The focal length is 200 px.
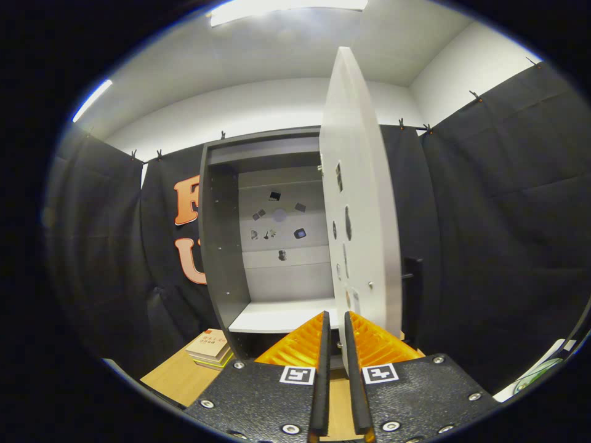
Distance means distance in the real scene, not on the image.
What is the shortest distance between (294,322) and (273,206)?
48.8cm

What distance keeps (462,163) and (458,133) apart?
0.665 ft

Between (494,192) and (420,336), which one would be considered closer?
(494,192)

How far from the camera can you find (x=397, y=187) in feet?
3.055

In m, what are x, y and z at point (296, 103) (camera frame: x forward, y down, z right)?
(1.411, -1.118, -0.050)

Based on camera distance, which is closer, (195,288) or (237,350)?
(237,350)

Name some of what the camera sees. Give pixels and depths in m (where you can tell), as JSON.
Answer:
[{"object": "wooden table", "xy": [179, 379]}, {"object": "back panel", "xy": [281, 222], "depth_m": 0.778}, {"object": "bare white shelf", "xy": [281, 315], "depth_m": 0.582}, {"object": "shoe cabinet", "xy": [223, 247], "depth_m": 0.606}]

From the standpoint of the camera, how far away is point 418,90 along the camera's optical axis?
1.320m

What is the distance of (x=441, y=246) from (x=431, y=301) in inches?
13.99

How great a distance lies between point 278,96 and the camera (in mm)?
1439

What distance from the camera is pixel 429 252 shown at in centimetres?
85.8

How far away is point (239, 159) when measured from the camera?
1.726 ft

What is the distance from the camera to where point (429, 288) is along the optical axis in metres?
0.830

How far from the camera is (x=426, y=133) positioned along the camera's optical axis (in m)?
0.956

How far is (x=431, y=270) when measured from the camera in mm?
843

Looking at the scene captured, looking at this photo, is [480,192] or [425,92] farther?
[425,92]

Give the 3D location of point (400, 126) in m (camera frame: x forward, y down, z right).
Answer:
(0.983, -0.687, 0.603)

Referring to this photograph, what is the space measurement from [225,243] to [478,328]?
1207mm
